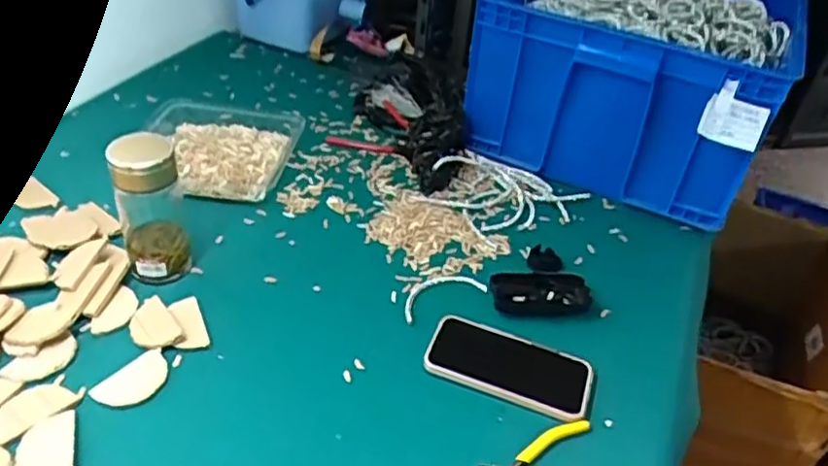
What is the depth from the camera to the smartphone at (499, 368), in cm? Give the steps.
Edge pixels: (431, 339), (591, 397)
Actual span parallel to the image plane ≈ 17.2 cm
Apparent span = √((591 - 431)² + (397 - 339)²) = 170 px
Focal length ≈ 670 px
Depth = focal length · actual span / apparent span = 670 · 17.2 / 170 = 67.8 cm
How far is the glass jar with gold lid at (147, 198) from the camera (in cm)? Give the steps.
Edge pixels: (135, 131), (168, 282)
Actual span parallel to the image plane ≈ 16.1 cm
Apparent span = √((168 - 135)² + (282 - 131)²) = 155 px
Depth = focal length · actual span / apparent span = 670 · 16.1 / 155 = 69.6 cm
